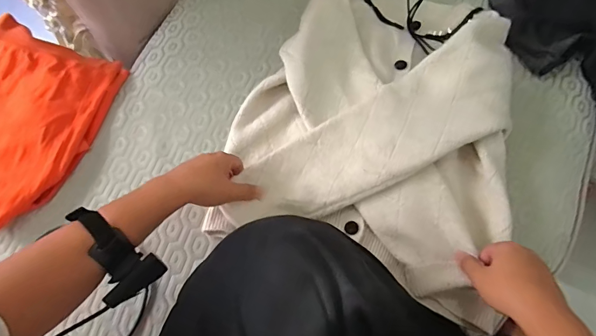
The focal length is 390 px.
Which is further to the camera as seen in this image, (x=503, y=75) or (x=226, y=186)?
(x=503, y=75)

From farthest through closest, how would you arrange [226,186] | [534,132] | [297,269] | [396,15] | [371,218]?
[396,15], [534,132], [371,218], [226,186], [297,269]

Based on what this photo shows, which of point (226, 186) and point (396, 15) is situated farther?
point (396, 15)

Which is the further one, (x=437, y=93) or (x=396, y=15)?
(x=396, y=15)

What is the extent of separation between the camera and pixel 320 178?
0.55 metres

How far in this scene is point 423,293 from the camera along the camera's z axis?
0.51m

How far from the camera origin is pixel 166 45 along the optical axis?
66.7cm

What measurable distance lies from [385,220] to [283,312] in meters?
0.22

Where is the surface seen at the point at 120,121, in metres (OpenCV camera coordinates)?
(-0.285, -0.075, 0.605)

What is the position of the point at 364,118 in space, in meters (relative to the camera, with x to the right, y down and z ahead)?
(0.096, -0.073, 0.575)

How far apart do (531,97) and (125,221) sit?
0.61 metres

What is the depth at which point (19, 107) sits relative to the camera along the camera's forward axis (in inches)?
22.21

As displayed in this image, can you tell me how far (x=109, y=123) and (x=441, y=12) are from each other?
1.919 feet

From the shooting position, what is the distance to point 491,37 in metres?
0.59

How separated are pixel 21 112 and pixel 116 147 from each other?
14.7 cm

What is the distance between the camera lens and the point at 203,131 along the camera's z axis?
605 mm

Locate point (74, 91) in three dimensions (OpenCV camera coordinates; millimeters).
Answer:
(-354, -121, 591)

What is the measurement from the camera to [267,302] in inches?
14.12

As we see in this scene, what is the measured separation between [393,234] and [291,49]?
12.24 inches

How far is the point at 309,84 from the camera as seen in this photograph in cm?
58.6

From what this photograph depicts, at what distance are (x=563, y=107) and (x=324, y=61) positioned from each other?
37.9cm

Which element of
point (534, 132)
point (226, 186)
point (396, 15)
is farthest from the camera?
point (396, 15)

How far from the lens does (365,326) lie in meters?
0.39
